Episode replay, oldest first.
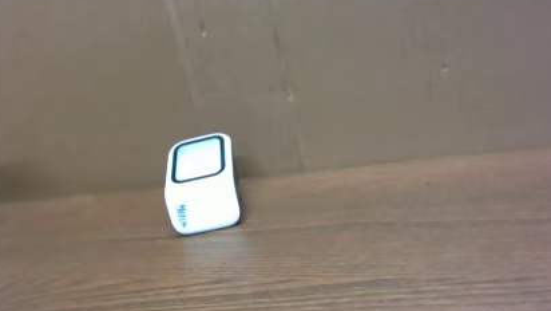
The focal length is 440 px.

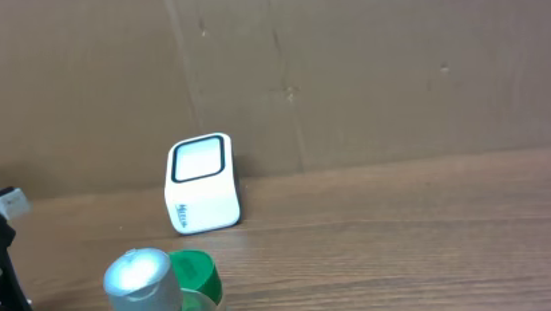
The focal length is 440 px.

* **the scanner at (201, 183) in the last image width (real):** 9.1 cm.
